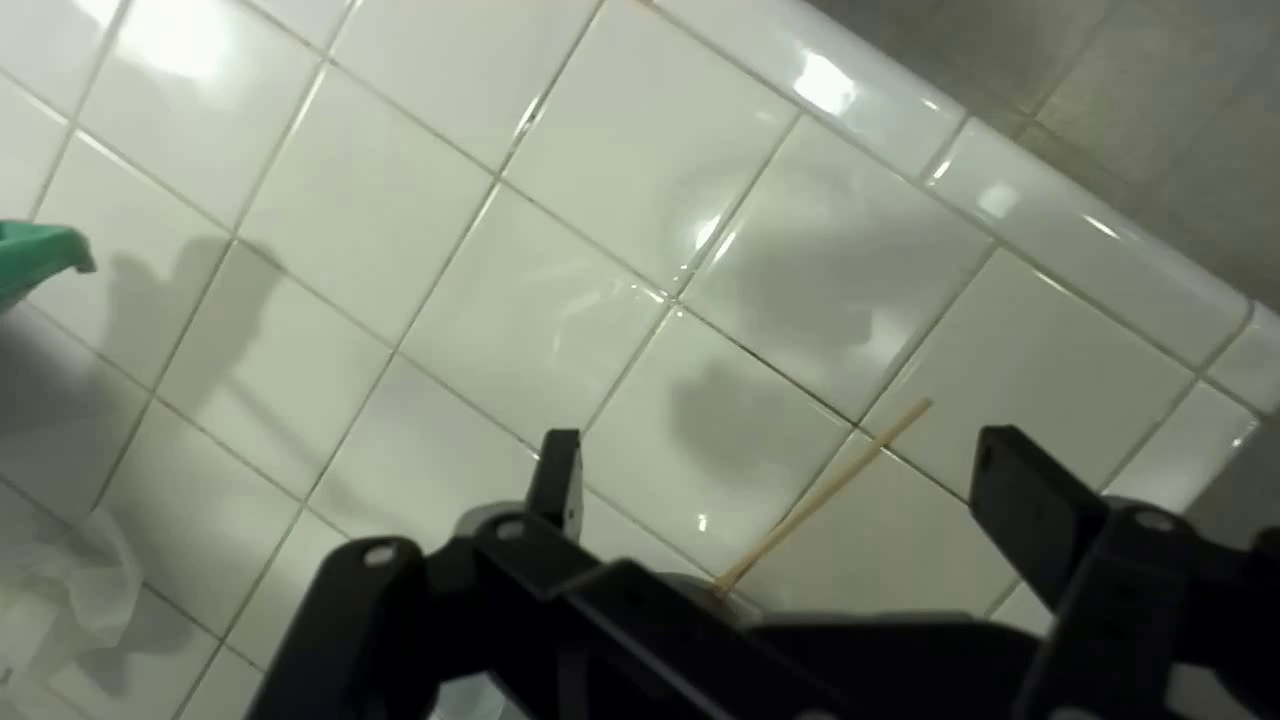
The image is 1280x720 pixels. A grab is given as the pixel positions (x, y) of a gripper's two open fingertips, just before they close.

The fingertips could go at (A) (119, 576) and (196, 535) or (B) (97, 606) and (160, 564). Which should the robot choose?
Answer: B

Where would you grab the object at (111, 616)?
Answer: [[59, 585], [178, 583]]

